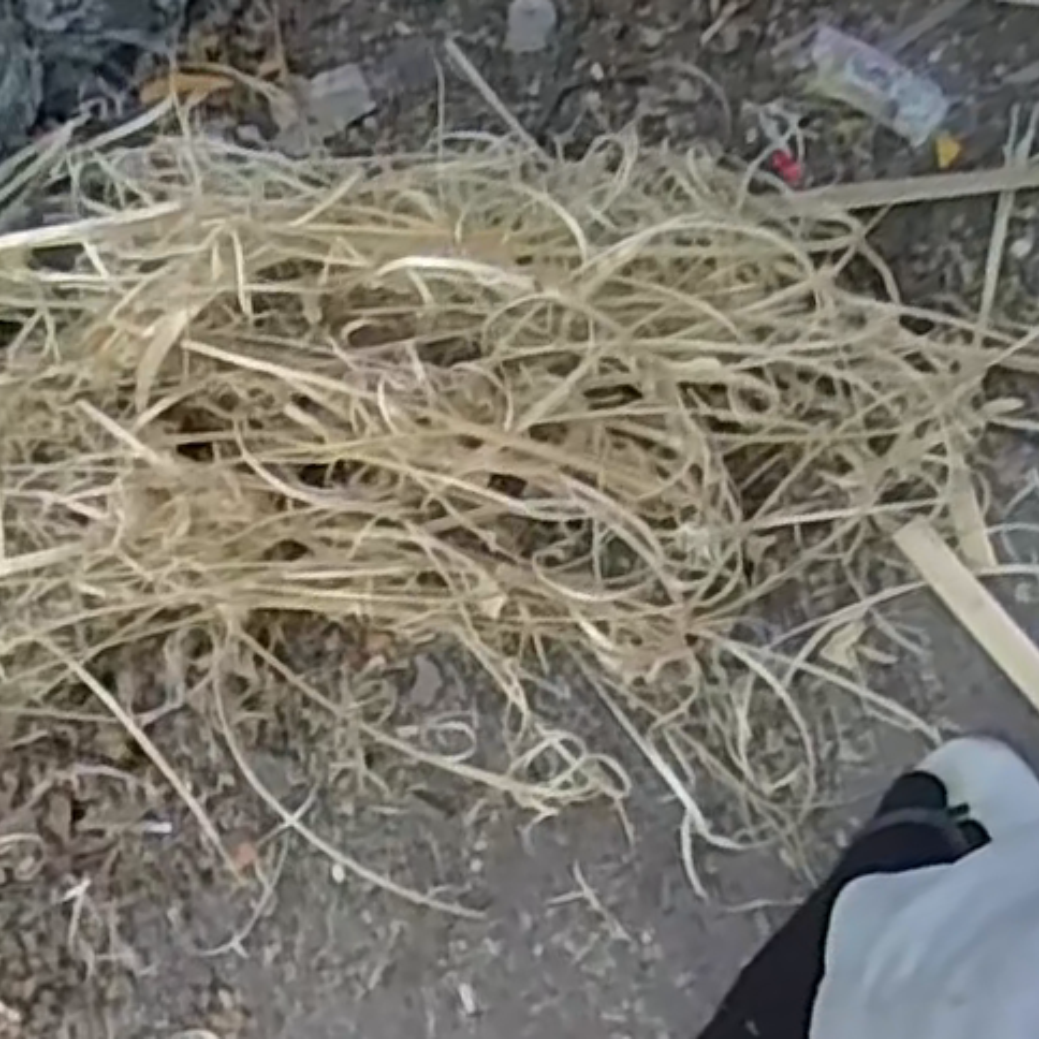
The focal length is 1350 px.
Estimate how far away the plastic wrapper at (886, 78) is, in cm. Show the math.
Edge pixels: (808, 48), (943, 122)
Actual span ≈ 11.6 cm
Apparent span = √((943 − 808)² + (122 − 48)²) = 154 px
Depth = focal length × actual span / apparent span = 1350 × 11.6 / 154 = 101.7 cm
